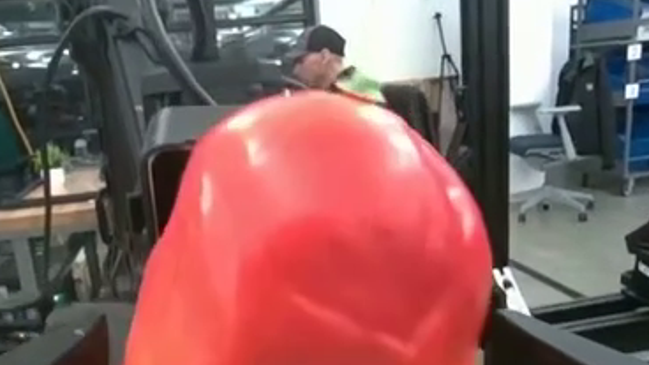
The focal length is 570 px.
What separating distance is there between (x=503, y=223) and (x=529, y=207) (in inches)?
142.79

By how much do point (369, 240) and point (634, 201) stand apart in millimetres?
4719

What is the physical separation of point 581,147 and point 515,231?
2.712 feet

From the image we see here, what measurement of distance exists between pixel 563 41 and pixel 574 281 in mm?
1925

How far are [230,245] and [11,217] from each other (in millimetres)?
1813

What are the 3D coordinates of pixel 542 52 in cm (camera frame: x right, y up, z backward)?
(143.6, 85.9, -410.8)

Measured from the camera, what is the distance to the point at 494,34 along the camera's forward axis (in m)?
0.57

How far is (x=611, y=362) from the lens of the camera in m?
0.08

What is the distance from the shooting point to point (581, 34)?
4260 millimetres

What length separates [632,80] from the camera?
163.40 inches

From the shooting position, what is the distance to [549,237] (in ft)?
12.02

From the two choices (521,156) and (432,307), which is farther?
(521,156)

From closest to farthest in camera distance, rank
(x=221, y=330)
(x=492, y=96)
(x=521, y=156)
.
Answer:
(x=221, y=330), (x=492, y=96), (x=521, y=156)

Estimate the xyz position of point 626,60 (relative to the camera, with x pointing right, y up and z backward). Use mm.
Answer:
(2035, 812, -4231)

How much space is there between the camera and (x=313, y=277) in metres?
0.07

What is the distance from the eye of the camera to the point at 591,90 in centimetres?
408.5

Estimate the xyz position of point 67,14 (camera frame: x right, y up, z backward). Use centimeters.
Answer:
(-19.9, 13.0, -43.4)

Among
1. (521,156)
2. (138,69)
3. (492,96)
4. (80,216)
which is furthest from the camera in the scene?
(521,156)

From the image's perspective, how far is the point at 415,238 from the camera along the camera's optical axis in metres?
0.07

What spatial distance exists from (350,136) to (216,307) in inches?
1.13

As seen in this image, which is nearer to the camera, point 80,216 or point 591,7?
point 80,216

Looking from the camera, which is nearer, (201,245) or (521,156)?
(201,245)

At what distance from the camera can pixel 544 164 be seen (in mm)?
4087
